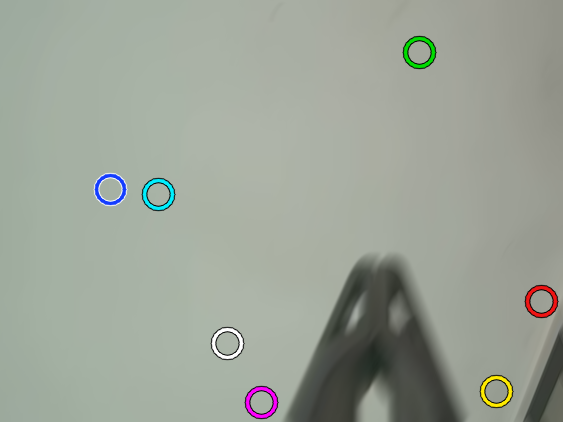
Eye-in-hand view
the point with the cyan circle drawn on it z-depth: 705 mm
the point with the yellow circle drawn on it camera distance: 796 mm
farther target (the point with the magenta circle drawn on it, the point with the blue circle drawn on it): the point with the magenta circle drawn on it
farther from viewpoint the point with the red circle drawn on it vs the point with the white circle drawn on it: the point with the white circle drawn on it
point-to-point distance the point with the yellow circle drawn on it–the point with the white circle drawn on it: 577 mm
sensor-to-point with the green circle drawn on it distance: 560 mm
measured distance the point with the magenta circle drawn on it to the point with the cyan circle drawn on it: 485 mm
